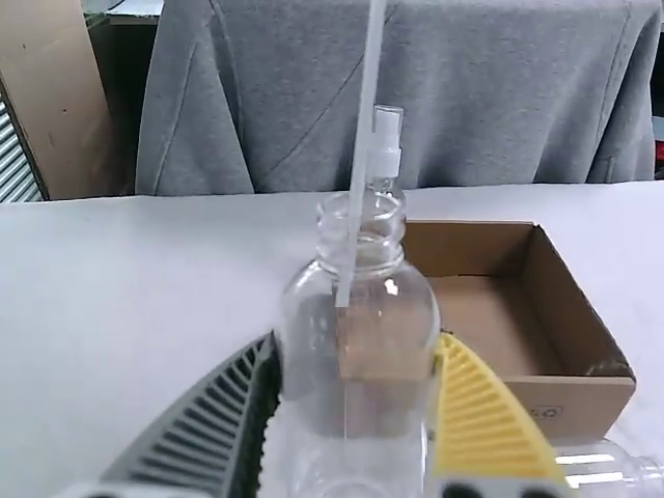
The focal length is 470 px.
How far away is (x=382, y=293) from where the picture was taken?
117 millimetres

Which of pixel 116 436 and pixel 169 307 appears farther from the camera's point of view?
pixel 169 307

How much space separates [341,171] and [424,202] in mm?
112

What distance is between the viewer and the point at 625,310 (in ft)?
1.407

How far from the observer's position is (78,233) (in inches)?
19.95

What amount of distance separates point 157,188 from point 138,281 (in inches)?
7.09

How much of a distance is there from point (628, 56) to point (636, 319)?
31.1cm

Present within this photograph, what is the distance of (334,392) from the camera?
0.123m

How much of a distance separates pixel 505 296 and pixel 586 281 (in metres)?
0.098

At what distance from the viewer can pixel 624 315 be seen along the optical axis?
1.386 feet

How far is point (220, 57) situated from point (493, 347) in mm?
390

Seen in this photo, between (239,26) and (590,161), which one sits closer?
(239,26)

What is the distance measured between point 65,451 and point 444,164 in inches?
19.58

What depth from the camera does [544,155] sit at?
613 millimetres

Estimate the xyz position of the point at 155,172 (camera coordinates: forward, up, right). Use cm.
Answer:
(57.4, 9.7, -21.8)

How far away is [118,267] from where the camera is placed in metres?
0.460

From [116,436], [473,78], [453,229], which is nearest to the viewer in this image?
[116,436]

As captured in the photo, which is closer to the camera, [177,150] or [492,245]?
[492,245]

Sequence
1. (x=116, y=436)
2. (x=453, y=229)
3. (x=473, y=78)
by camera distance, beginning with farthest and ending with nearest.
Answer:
(x=473, y=78), (x=453, y=229), (x=116, y=436)

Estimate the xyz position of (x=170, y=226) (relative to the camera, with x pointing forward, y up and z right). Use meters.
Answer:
(0.523, 0.028, -0.182)

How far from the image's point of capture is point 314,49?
0.484 meters

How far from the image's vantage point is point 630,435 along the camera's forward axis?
31.9 cm

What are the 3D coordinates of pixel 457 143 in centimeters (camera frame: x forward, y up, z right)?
(58.0, 13.4, 15.3)
